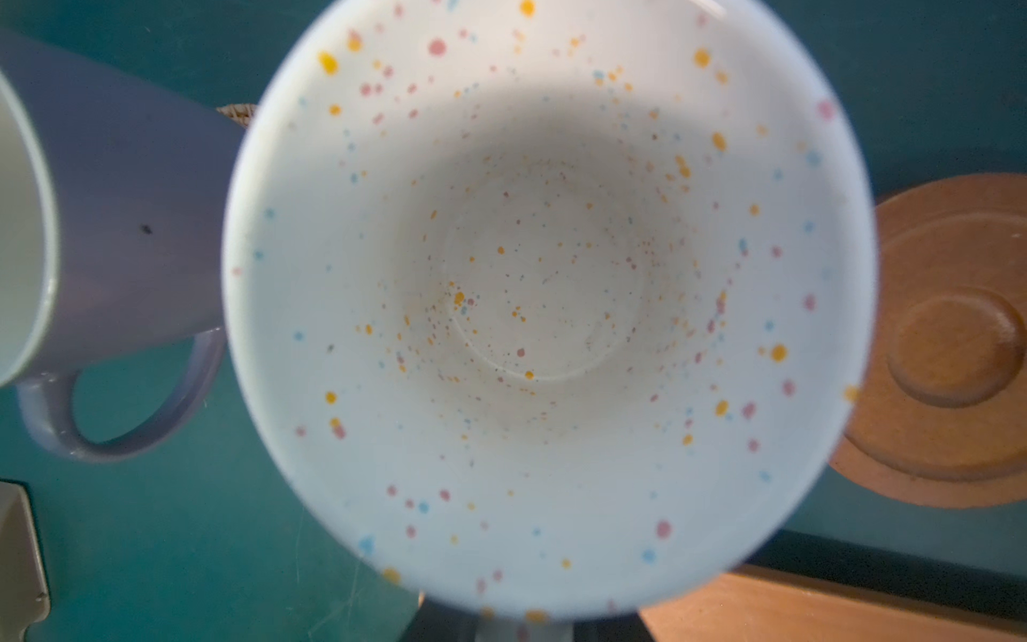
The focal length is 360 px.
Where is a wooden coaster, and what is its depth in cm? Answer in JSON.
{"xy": [932, 446], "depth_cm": 13.2}
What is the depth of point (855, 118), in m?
0.130
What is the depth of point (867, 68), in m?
0.127
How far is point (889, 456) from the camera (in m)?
0.134
